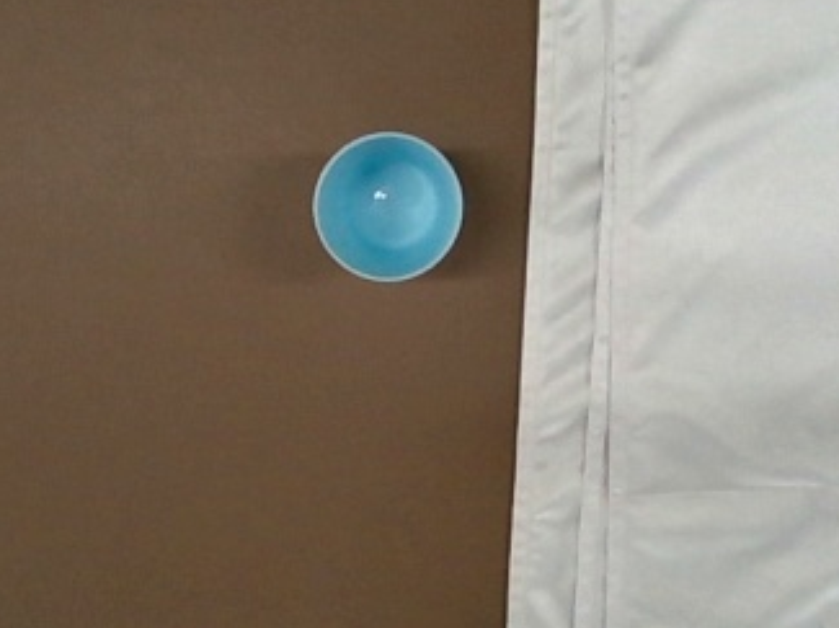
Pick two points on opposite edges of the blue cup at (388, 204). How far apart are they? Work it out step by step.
Physical size ≈ 8.3 cm
Edges: (388, 133), (388, 282)
Size in pixels = 282 - 133 = 149 px
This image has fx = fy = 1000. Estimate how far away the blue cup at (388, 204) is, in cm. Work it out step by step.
Distance from the camera = focal length * physical size / size in pixels = 1000 * 8.3 / 149 = 55.7 cm
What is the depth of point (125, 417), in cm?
61.5
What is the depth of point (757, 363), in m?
0.60
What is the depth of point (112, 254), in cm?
60.5
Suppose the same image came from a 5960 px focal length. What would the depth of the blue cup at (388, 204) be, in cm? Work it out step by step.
Distance from the camera = focal length * physical size / size in pixels = 5960 * 8.3 / 149 = 332.0 cm
